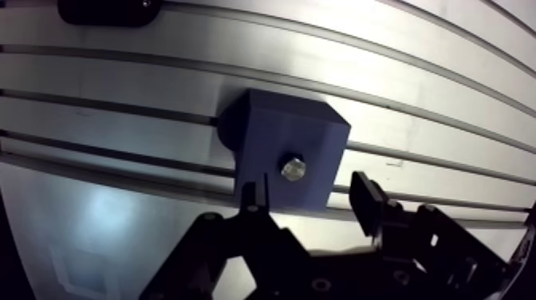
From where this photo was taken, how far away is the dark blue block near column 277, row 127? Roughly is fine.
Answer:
21 centimetres
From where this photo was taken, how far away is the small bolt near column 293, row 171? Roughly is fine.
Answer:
22 centimetres
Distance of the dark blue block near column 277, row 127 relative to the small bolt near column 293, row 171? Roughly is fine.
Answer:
3 centimetres
